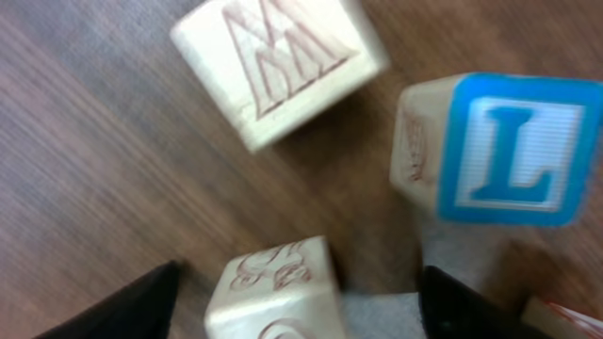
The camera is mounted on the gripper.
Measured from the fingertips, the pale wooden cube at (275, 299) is 2.6 cm away.
